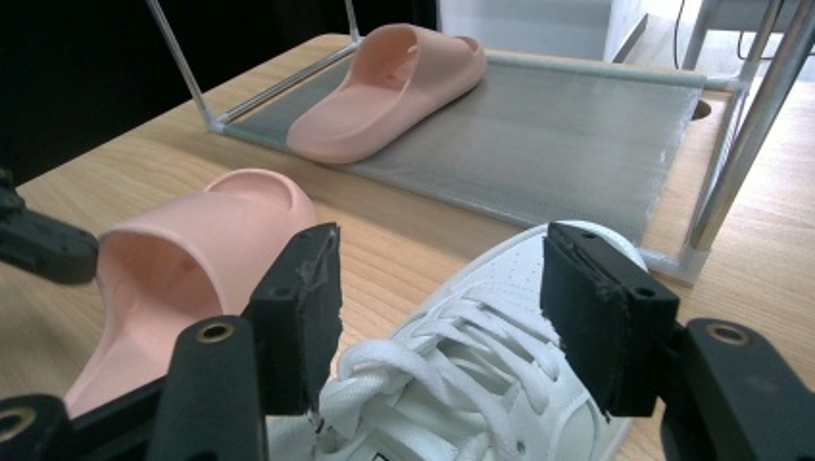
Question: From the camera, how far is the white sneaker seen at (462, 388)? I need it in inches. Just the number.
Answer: 4.8

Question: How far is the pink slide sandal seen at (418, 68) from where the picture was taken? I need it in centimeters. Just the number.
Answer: 38.3

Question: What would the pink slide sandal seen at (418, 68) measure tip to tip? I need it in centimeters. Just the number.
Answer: 19.8

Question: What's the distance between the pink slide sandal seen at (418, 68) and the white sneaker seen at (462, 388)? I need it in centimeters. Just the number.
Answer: 32.7

